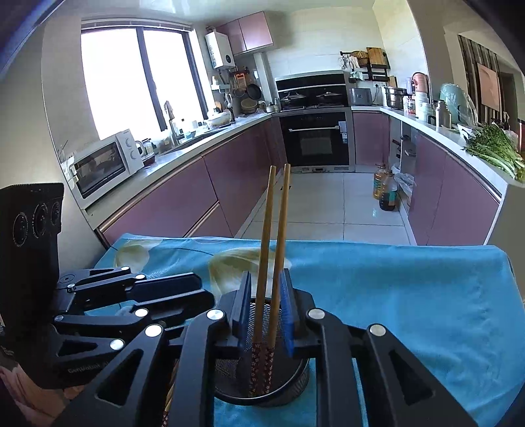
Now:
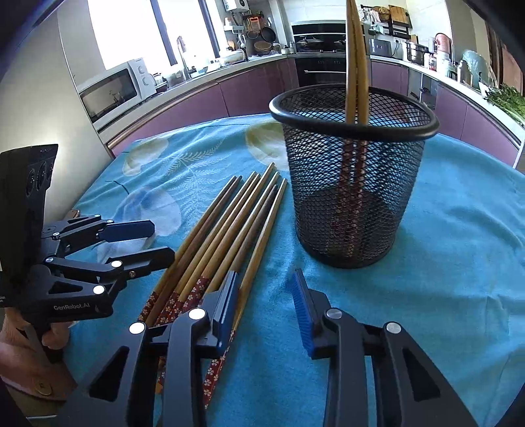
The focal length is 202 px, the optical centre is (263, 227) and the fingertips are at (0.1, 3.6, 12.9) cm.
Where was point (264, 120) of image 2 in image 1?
[225, 252]
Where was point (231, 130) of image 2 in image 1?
[198, 259]
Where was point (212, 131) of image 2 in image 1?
[183, 257]
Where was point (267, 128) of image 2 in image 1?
[227, 264]
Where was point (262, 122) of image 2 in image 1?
[223, 255]
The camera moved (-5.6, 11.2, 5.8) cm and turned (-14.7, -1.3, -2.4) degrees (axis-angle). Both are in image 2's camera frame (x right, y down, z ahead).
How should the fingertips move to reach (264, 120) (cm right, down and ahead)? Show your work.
Same point in image 1: (225, 252)
Lens distortion: too large to triangulate
Estimated depth ≈ 27.2 cm
Right of the camera ≈ 0.1 cm
Down from the camera ≈ -15.9 cm
From the fingertips = (right, down, depth) − fingertips = (0.1, -15.9, 27.2) − (0.1, 3.6, 12.9) = (0.0, -19.5, 14.3) cm
Would closing now pinch that exact spot? no
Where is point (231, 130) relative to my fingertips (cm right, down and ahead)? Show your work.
Same point in image 1: (198, 259)
Lens distortion: too large to triangulate
Estimated depth ≈ 27.7 cm
Right of the camera ≈ -4.9 cm
Down from the camera ≈ -14.6 cm
From the fingertips = (right, down, depth) − fingertips = (-4.9, -14.6, 27.7) − (0.1, 3.6, 12.9) = (-5.0, -18.2, 14.8) cm
Would closing now pinch that exact spot? no
